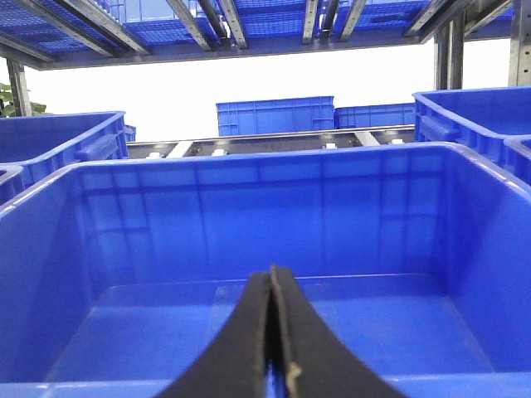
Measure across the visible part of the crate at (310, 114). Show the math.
Real size ~ 42.3 cm
Edges: (218, 120), (332, 112)
Size in the image = sqrt((332 - 218)**2 + (120 - 112)**2) = 114 px
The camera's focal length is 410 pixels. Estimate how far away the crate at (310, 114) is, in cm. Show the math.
Depth = focal length * real size / size in the image = 410 * 42.3 / 114 = 152.1 cm
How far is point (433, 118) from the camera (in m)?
0.632
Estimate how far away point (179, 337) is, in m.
0.423
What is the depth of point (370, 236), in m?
0.472
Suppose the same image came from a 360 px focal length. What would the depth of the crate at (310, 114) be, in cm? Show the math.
Depth = focal length * real size / size in the image = 360 * 42.3 / 114 = 133.6 cm
